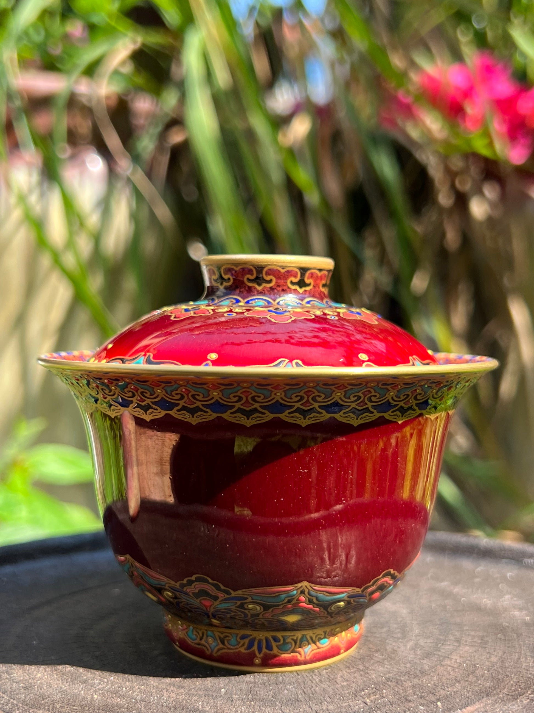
Q1. If you measured the gold rim of lid at (270, 261) with a tape, what would you get along its longest side? Use a full sentence.
A1. The actual length of the gold rim of lid at (270, 261) is close to 0.031 m.

Q2. The lidded tea bowl at (264, 458): how wide? Use a full sentence.
A2. The width of the lidded tea bowl at (264, 458) is 0.090 m.

Q3. Size comparison between the lid knob at (267, 274) and the red glazed lid at (264, 321), please. Which is bigger? Use a full sentence.
A3. If the lid knob at (267, 274) and the red glazed lid at (264, 321) were placed side by side, the bigger would be the red glazed lid.

Q4. How far is the gold rim of lid at (270, 261) from me, looking through this camera? Use a full sentence.
A4. The distance from the camera to the gold rim of lid at (270, 261) is 0.240 m.

Q5. Tell me the actual length of the flared bowl rim at (268, 371). Use a full sentence.
A5. At full length, the flared bowl rim at (268, 371) measures close to 0.093 m.

